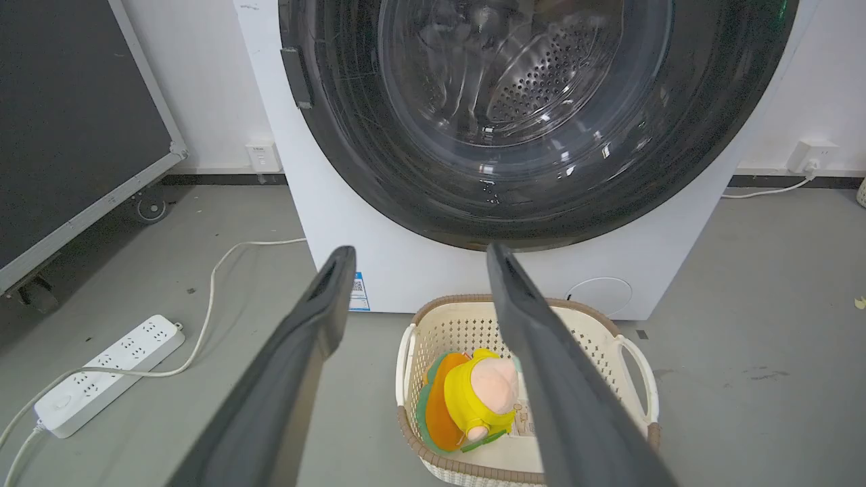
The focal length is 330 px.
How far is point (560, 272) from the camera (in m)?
0.536
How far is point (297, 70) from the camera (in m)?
0.342
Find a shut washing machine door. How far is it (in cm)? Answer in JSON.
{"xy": [677, 170], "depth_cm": 36.5}
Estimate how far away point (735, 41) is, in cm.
29.1
